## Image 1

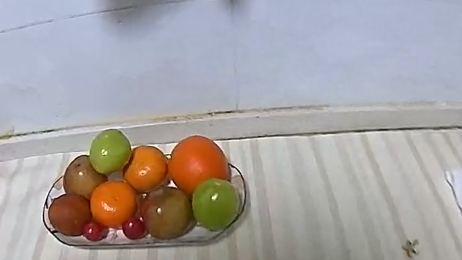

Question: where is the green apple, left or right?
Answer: left

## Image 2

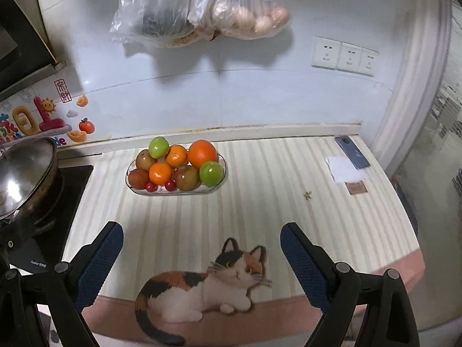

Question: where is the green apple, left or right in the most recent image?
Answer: left

